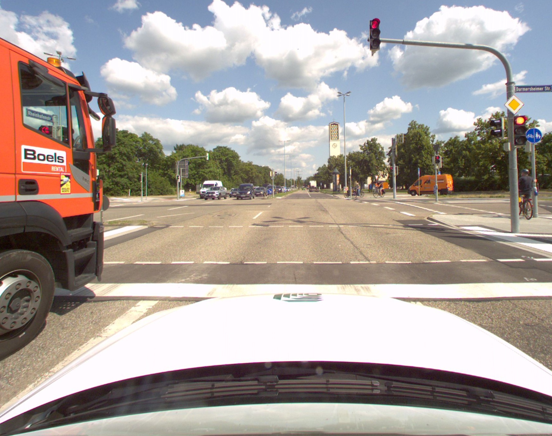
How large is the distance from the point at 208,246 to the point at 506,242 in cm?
717

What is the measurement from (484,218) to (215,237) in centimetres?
977

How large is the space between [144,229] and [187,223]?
1.73m

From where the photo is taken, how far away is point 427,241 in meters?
7.39

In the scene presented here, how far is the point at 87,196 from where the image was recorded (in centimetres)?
396

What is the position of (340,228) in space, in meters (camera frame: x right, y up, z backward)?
(2.11, -0.33, -9.69)

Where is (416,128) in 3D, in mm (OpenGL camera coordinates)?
(26714, 16660, -53125)

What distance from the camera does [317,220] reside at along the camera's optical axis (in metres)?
11.9

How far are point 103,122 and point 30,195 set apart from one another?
131cm

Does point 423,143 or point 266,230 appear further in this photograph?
point 423,143

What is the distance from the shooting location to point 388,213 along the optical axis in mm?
13519

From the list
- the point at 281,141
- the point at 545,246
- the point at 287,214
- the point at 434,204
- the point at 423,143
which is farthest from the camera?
the point at 281,141

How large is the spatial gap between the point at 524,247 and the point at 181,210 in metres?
16.5

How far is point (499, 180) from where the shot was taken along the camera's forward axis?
3780 cm

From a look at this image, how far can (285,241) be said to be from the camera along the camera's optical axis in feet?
25.9

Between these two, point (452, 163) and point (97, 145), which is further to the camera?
point (452, 163)

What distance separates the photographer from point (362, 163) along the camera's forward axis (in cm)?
5230

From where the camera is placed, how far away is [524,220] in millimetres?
10208

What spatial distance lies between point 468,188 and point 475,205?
2703 centimetres

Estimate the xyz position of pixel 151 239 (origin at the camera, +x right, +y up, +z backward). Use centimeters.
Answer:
(-337, -54, -846)

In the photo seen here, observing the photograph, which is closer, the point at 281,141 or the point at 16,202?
the point at 16,202

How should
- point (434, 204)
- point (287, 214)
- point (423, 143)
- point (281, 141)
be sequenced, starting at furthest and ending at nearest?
point (281, 141) > point (423, 143) > point (434, 204) > point (287, 214)

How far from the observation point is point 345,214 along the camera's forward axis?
1364 cm
